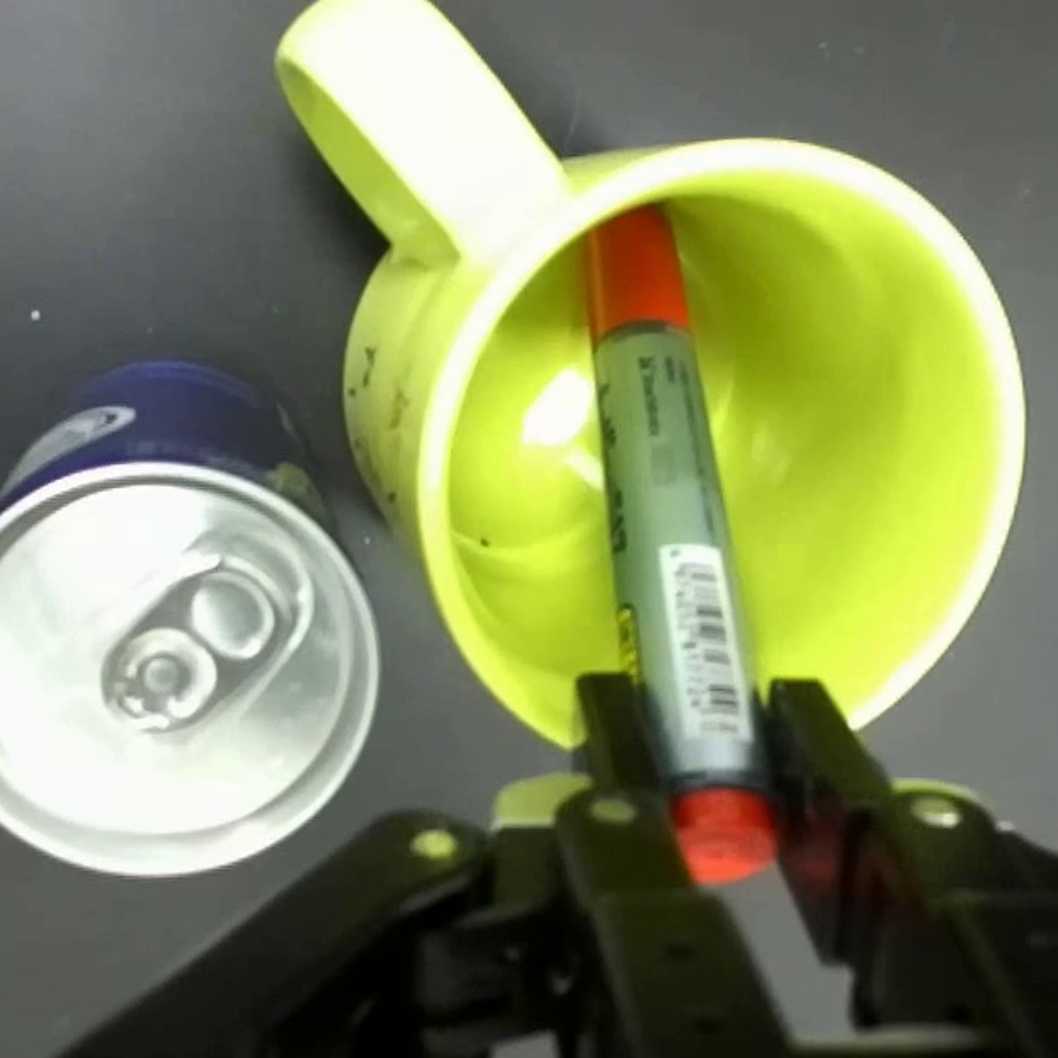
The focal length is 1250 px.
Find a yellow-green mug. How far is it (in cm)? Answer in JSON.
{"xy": [859, 363], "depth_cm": 19.7}
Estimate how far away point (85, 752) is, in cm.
14.9
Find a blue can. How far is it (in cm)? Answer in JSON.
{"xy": [157, 635], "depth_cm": 14.7}
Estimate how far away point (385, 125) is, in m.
0.16
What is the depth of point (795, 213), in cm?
17.2
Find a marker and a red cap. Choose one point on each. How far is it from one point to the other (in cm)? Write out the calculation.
Marker: pixel (677, 597), depth ≈ 16.6 cm
Red cap: pixel (723, 813), depth ≈ 15.1 cm
Gap across the image ≈ 2.7 cm
Depth gap = 16.6 - 15.1 = 1.5 cm
Straight-line distance = sqrt(gap across the image^2 + depth gap^2) = sqrt(2.7^2 + 1.5^2) = 3.1 cm
